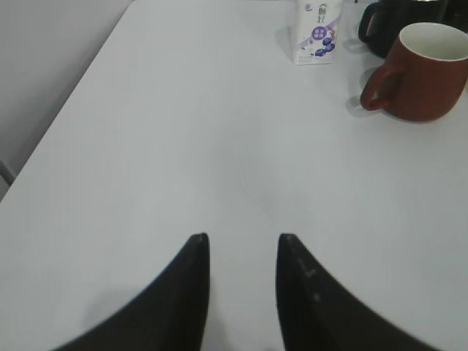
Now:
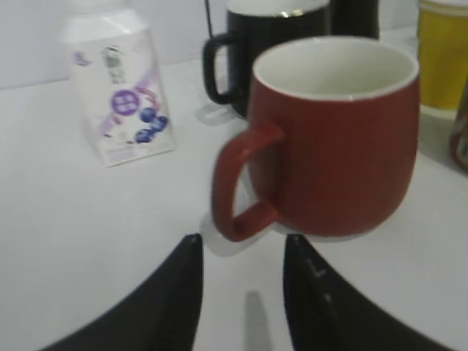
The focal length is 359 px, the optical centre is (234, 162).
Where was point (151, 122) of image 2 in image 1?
[327, 45]
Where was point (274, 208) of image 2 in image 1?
[386, 102]
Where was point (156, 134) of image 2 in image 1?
[326, 52]
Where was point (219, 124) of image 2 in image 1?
[357, 53]
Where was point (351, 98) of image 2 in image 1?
[439, 60]
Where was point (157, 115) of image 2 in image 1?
[331, 42]
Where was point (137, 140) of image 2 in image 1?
[315, 54]
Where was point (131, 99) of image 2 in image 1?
[322, 31]
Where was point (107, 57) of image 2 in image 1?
[320, 8]
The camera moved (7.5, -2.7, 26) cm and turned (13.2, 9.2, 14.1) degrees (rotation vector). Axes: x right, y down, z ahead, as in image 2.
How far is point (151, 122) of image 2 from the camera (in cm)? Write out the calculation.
Match in image 1: (327, 45)
Lens distortion: small
Corrected for the turn = (327, 45) rotated by (-13.2, -9.2, -14.1) degrees = (246, 122)
Shift in x = 246 - 151 = 95 px
Pixels from centre = 246 - 234 = 12 px
Depth = (focal length × move right - pixels from centre × move ahead) / shift = (359 × 7.5 - 12 × 26) / 95 = (2692.5 - 312) / 95 = 2380.5 / 95 = 25.1 cm
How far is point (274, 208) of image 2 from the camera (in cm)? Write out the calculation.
Match in image 1: (386, 102)
Lens distortion: small
Corrected for the turn = (386, 102) rotated by (-13.2, -9.2, -14.1) degrees = (312, 160)
Shift in y = 160 - 208 = -48 px
Pixels from centre = 160 - 162 = -2 px
Depth = (focal length × move down - pixels from centre × move ahead) / shift = (359 × (-2.7) - (-2) × 26) / (-48) = (-969.3 - (-52)) / (-48) = -917.3 / (-48) = 19.1 cm
